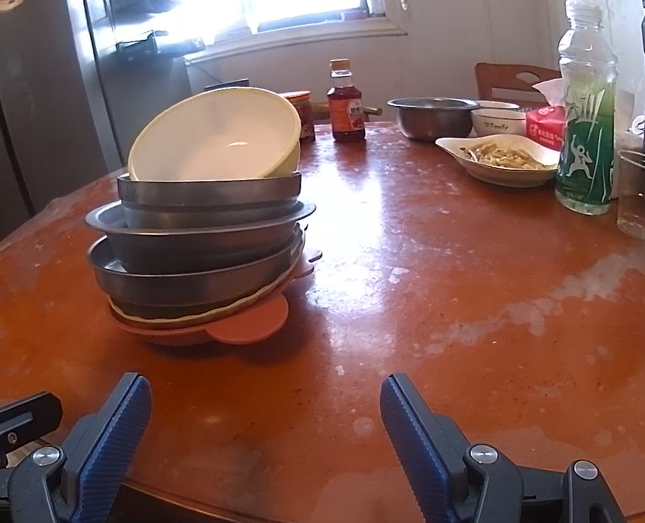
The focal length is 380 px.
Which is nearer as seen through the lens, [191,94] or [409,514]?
[409,514]

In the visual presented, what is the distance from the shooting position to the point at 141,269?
0.181m

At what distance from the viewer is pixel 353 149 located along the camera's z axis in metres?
0.614

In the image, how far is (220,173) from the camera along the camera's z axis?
245 mm

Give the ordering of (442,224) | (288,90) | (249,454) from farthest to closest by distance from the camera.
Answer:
(288,90) > (442,224) > (249,454)

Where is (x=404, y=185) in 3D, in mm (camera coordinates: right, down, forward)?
(100, -91, 444)

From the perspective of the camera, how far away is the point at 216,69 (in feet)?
4.700

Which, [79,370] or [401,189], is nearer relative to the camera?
[79,370]

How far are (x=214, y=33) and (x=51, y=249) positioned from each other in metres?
1.376

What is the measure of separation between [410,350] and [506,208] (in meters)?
0.241

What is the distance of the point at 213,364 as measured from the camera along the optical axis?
0.206 meters

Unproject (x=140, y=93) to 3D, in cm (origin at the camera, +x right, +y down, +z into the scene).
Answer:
(-61.6, -60.1, 111.9)

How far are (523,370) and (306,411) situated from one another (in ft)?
0.391

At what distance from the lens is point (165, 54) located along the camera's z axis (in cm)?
104.4

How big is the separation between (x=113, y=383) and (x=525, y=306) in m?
0.270

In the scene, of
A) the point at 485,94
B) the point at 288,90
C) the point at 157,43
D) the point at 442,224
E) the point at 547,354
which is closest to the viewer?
the point at 547,354

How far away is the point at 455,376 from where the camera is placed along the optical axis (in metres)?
0.183

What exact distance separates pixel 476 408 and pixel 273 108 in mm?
230

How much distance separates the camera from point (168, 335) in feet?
0.605

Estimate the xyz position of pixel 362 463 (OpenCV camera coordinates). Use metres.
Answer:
(0.019, 0.085, 0.144)

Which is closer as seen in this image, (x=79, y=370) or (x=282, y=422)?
(x=282, y=422)

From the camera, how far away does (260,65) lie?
1417 millimetres

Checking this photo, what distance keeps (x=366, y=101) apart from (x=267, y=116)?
1.338 metres
